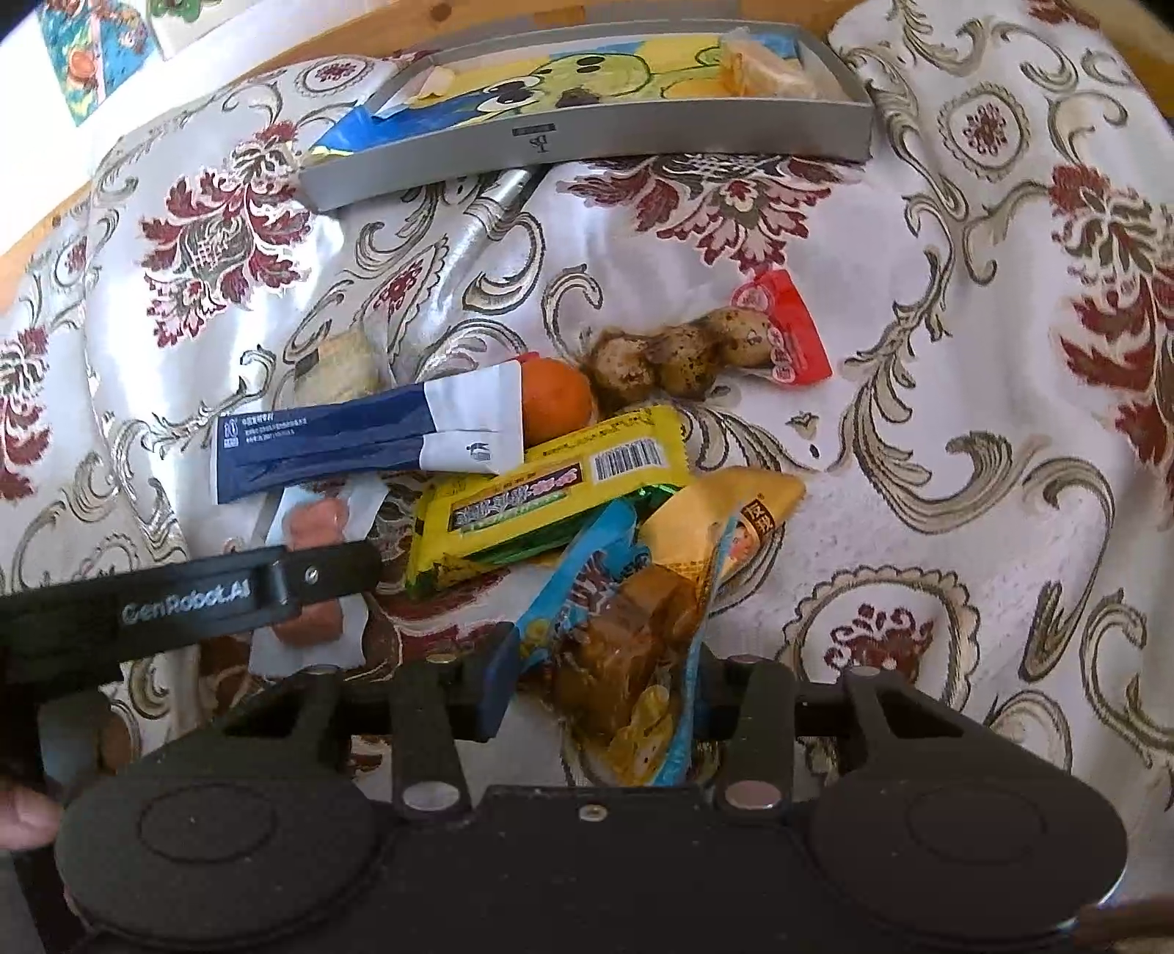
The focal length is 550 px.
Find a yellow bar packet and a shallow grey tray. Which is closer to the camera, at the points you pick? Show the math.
Yellow bar packet: at (478, 525), depth ≈ 19.0 cm
Shallow grey tray: at (739, 124), depth ≈ 22.2 cm
Depths: 19.0 < 22.2
Closer to the camera: yellow bar packet
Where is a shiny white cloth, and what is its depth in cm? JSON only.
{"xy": [976, 541], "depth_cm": 13.2}
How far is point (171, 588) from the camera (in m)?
0.085
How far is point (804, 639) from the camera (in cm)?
13.6
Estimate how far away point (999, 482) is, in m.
0.145
